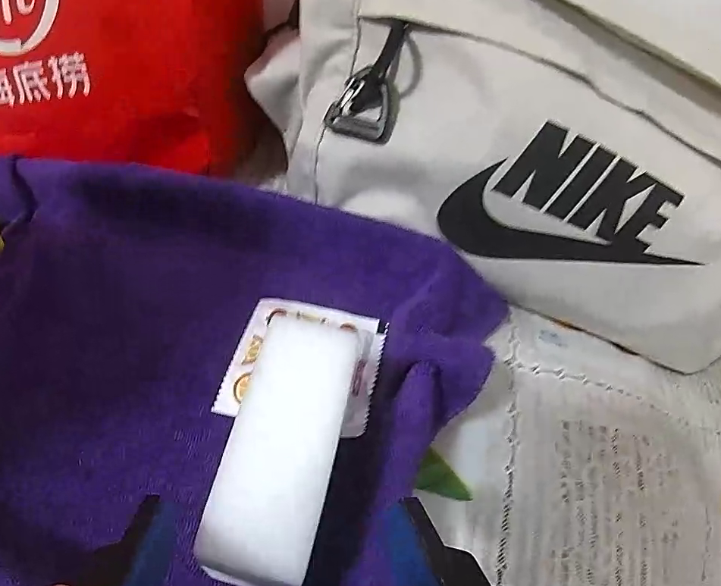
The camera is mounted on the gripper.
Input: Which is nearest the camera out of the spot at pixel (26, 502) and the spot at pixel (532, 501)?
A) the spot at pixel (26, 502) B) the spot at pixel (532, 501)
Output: A
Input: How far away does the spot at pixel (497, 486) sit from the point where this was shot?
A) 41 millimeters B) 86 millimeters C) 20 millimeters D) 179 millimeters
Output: D
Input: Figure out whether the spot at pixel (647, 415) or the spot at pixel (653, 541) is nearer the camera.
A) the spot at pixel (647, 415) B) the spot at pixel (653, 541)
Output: B
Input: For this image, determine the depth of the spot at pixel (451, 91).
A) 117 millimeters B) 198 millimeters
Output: B
